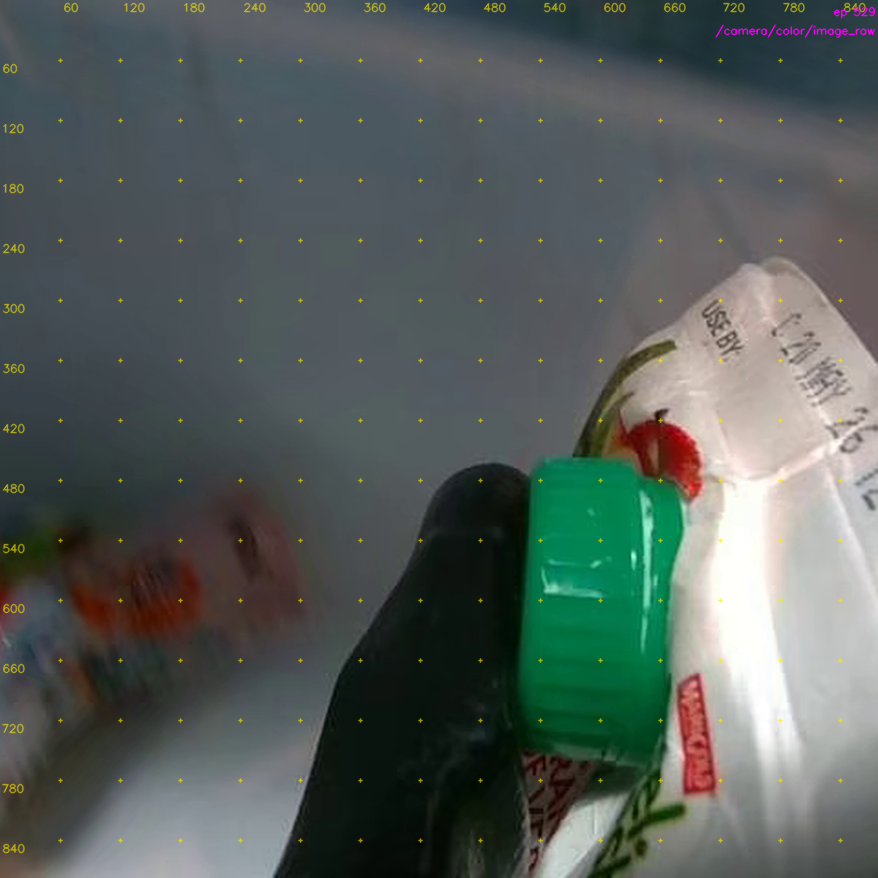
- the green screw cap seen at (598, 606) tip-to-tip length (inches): 1.1
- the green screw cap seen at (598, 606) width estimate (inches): 0.5
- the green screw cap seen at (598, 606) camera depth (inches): 2.5
